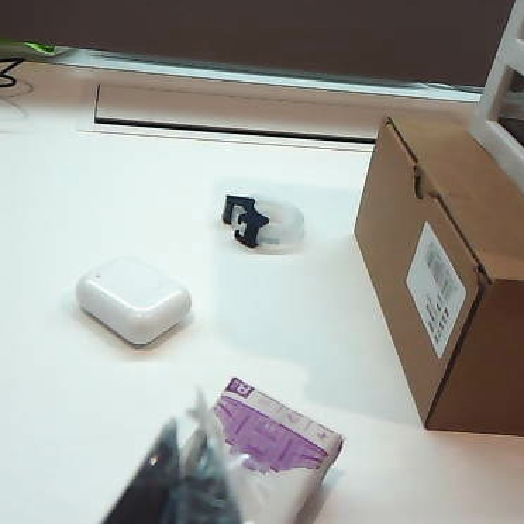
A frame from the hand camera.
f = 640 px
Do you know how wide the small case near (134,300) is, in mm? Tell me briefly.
The small case near (134,300) is approximately 54 millimetres in width.
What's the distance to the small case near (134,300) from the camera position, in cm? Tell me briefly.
From where the picture was taken, the small case near (134,300) is about 32 centimetres away.
